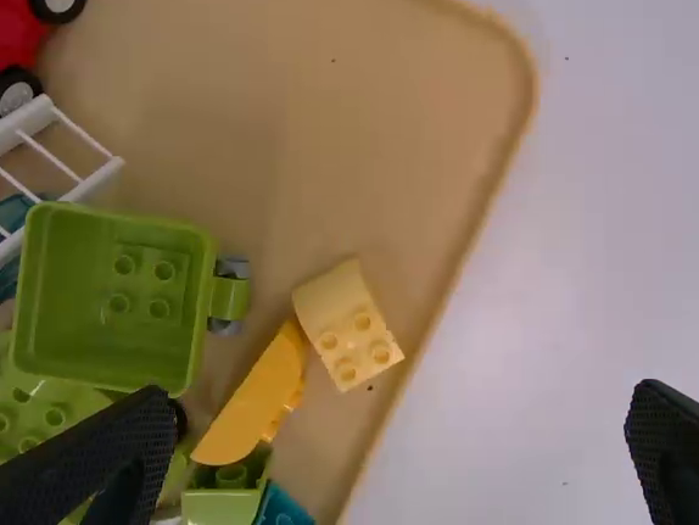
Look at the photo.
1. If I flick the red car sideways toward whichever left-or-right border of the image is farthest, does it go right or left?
right
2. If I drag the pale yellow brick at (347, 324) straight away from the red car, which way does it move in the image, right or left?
right
